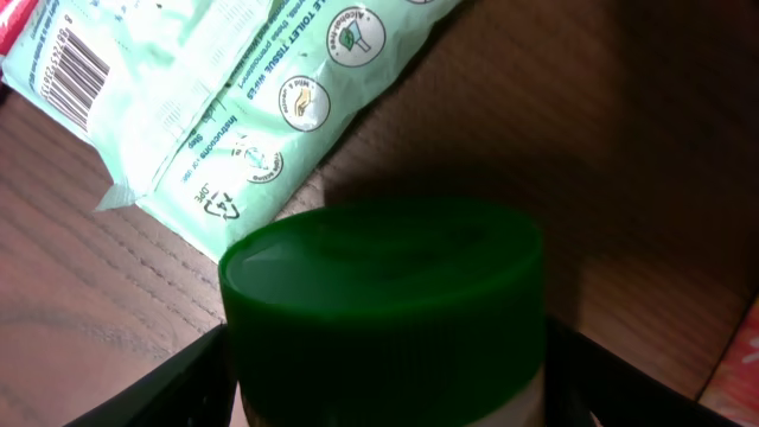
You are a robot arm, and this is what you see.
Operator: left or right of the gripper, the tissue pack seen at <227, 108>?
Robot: left
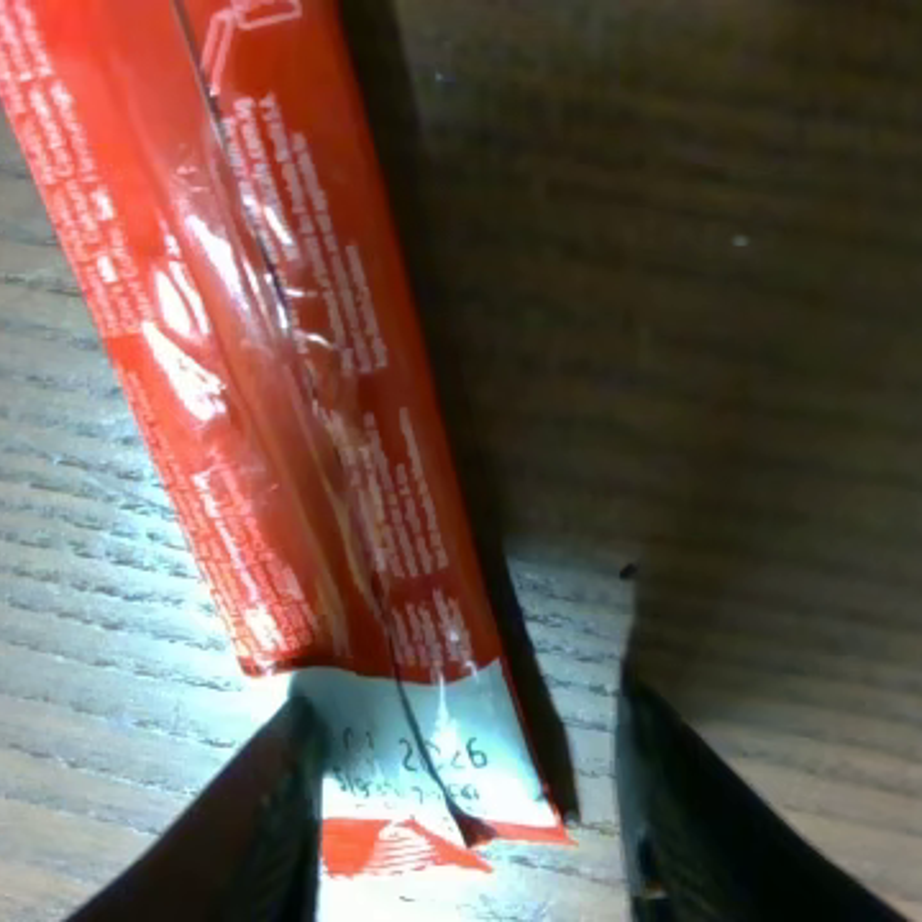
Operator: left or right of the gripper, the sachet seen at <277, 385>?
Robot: left
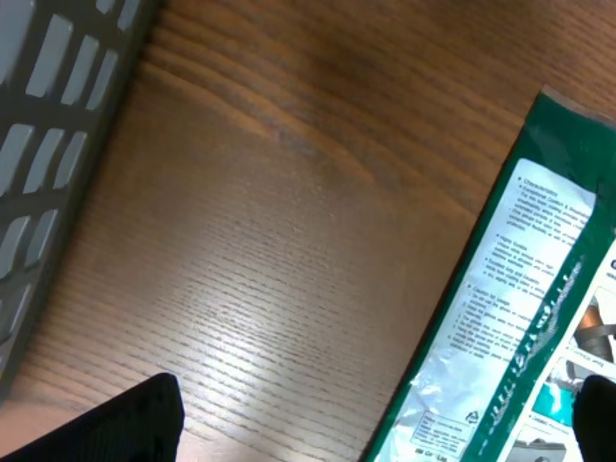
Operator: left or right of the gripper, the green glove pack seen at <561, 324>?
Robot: right
